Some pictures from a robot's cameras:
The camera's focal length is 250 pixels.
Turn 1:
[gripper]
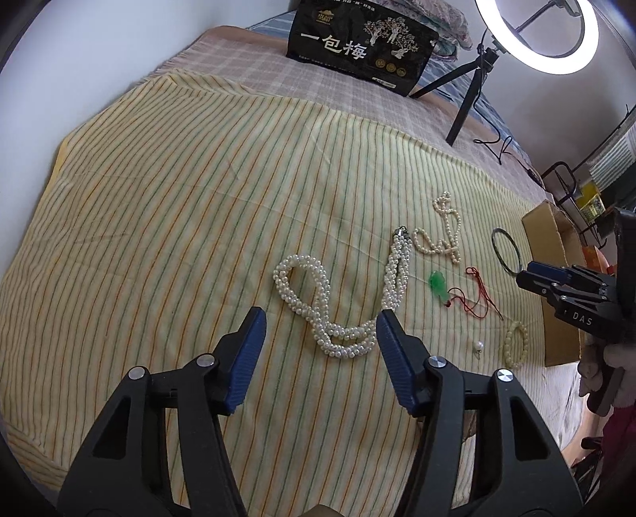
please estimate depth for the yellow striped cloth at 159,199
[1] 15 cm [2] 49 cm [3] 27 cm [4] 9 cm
1
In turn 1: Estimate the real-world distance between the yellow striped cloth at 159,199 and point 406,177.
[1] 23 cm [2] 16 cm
1
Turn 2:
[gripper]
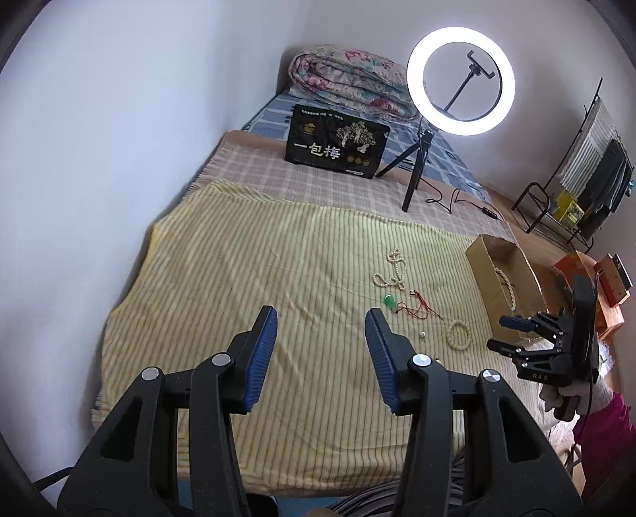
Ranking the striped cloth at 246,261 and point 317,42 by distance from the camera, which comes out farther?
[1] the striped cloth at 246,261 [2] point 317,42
2
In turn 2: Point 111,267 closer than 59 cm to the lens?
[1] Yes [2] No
1
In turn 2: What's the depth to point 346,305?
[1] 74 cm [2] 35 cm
2
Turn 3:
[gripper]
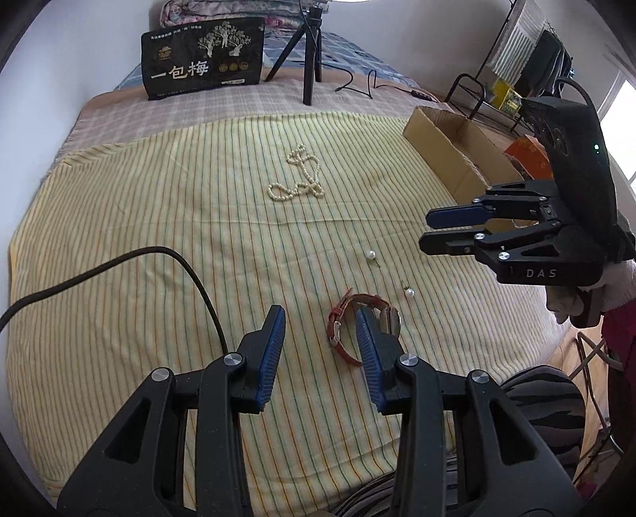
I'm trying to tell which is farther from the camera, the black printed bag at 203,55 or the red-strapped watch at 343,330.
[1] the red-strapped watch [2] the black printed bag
2
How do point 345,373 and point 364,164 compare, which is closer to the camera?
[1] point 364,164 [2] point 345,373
2
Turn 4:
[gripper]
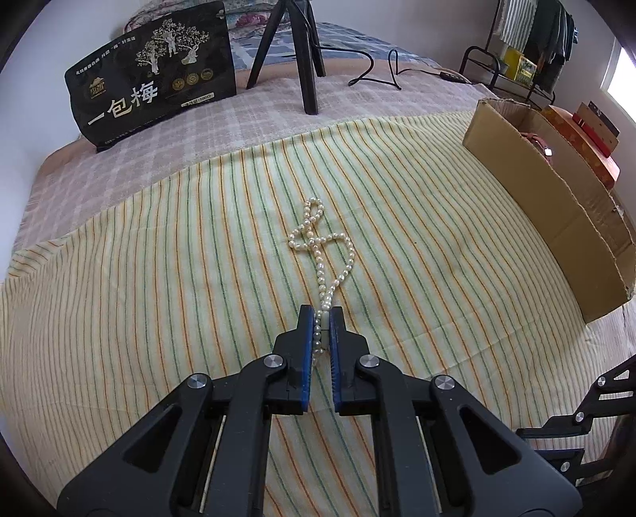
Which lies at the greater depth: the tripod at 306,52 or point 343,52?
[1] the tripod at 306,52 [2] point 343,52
2
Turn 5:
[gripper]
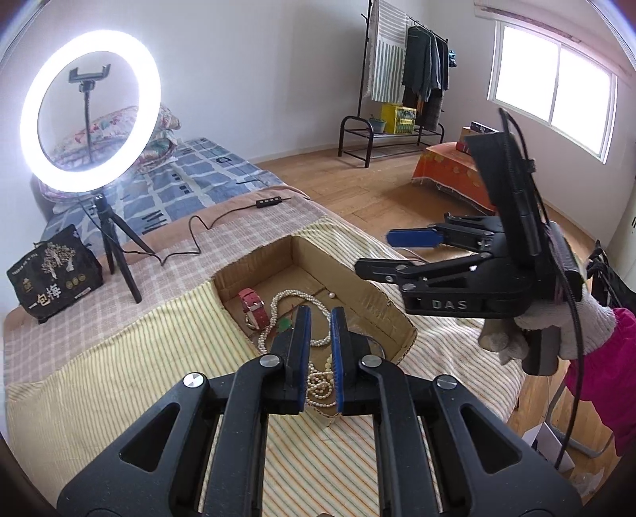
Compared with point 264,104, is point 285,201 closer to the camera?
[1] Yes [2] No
1
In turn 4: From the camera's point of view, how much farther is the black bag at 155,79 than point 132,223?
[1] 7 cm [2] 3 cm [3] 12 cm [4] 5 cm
4
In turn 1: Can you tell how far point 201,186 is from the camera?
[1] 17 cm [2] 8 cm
1
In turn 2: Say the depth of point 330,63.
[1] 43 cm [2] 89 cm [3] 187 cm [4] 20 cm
2
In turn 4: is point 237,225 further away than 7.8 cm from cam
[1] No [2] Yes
2
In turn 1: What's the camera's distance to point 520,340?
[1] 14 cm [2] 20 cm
2
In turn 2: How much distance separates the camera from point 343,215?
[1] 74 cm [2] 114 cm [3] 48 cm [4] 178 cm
3
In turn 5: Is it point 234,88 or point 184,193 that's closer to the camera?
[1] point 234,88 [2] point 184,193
2
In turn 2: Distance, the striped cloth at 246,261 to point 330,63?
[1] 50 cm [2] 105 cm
2
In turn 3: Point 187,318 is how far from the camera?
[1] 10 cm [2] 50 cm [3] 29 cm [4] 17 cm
4
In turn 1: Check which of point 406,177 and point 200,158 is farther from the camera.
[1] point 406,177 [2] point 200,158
1
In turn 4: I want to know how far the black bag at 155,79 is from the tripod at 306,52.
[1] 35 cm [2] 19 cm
2
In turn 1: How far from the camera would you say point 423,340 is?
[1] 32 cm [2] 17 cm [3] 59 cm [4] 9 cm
2
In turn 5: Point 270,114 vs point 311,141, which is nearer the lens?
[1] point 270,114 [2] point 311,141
1
